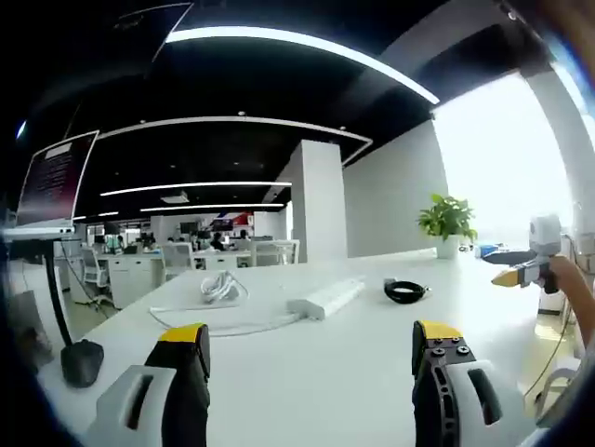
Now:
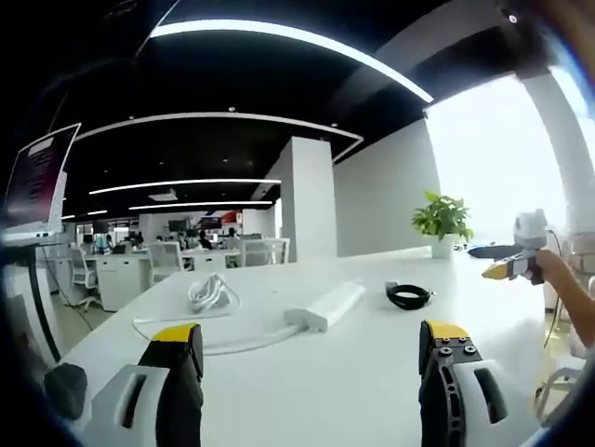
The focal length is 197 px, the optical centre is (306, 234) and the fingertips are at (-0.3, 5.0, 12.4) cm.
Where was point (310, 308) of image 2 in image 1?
[310, 299]
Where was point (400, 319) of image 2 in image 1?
[395, 312]
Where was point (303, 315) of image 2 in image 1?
[304, 305]
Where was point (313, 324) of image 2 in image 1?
[312, 313]
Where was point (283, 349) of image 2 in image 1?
[284, 334]
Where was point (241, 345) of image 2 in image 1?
[246, 328]
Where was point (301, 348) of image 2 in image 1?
[300, 332]
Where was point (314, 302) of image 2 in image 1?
[312, 294]
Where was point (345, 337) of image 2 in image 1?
[343, 326]
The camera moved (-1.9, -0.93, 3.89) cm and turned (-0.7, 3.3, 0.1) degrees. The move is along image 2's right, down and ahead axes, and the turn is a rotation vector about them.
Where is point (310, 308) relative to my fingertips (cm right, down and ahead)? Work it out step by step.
Same point in image 1: (310, 299)
Lens distortion: too large to triangulate
Depth ~ 32.1 cm
Right of the camera ~ 0.8 cm
Down from the camera ~ 12.7 cm
From the fingertips = (right, down, depth) - fingertips = (0.8, 12.7, 32.1) - (-0.3, 5.0, 12.4) = (1.1, 7.7, 19.7) cm
Between the fingers? no
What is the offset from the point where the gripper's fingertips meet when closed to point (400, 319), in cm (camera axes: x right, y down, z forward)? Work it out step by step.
Same point in image 1: (395, 312)
Lens distortion: too large to triangulate
Depth ~ 29.3 cm
Right of the camera ~ 16.3 cm
Down from the camera ~ 14.9 cm
From the fingertips = (right, down, depth) - fingertips = (16.3, 14.9, 29.3) - (-0.3, 5.0, 12.4) = (16.6, 9.9, 16.9) cm
Between the fingers? no
